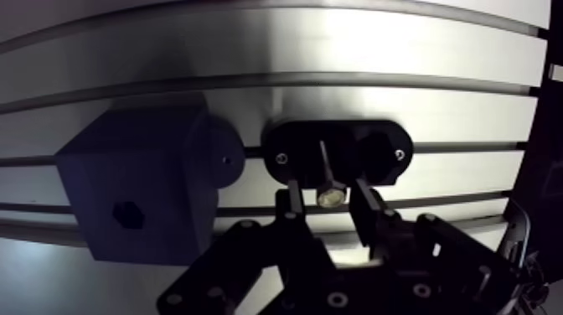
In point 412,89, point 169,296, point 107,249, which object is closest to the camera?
point 169,296

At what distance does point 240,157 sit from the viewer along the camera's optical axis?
21.1 cm

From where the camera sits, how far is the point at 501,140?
21.5 centimetres

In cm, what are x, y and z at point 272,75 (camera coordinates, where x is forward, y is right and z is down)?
(20.2, 0.2, -5.4)

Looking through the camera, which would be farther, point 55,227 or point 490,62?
point 55,227

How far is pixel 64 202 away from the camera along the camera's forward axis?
23.9 cm

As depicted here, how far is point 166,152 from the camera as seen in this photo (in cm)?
14.2

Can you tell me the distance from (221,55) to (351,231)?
0.169 metres

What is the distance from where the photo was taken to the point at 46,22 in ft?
0.556

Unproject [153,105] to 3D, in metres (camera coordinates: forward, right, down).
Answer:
(0.201, -0.076, -0.037)

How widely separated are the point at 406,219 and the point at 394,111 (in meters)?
0.095

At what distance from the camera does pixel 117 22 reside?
0.177 meters

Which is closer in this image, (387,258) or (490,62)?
(387,258)

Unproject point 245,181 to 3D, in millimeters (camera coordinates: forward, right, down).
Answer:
(228, -17, 15)

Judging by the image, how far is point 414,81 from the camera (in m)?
0.202

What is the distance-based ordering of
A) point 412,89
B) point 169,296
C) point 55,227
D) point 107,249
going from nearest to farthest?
point 169,296
point 107,249
point 412,89
point 55,227

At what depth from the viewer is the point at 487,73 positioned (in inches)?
7.49

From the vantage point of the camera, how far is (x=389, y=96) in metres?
0.201

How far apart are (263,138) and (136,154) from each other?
0.306ft

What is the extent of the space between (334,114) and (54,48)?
201 mm

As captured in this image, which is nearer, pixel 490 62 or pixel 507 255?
pixel 490 62

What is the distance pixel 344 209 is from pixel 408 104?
0.094 meters

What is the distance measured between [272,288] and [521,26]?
0.308 m
